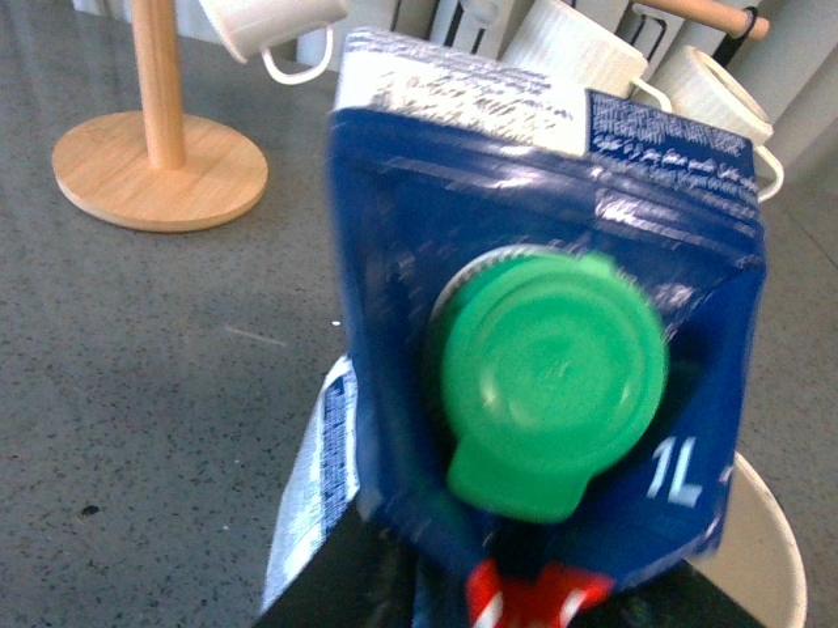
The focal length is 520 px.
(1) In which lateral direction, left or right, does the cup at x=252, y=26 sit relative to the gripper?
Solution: left
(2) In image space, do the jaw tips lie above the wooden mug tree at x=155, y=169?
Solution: No.
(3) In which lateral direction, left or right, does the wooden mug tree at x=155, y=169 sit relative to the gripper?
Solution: left
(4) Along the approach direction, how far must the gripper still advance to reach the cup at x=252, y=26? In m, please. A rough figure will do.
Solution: 0.22 m.
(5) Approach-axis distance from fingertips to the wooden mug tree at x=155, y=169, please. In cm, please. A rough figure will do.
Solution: The wooden mug tree at x=155, y=169: 25 cm.
